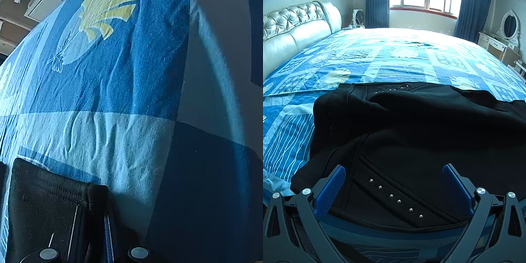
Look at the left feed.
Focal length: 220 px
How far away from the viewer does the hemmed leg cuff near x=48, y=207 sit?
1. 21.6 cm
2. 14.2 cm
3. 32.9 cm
2
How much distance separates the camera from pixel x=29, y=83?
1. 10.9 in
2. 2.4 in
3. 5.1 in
1
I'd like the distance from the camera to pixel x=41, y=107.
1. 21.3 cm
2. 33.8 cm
1
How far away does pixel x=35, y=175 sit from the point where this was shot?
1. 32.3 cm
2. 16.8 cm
2
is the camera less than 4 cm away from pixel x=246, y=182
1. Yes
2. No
2
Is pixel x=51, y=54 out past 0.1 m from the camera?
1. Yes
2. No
1
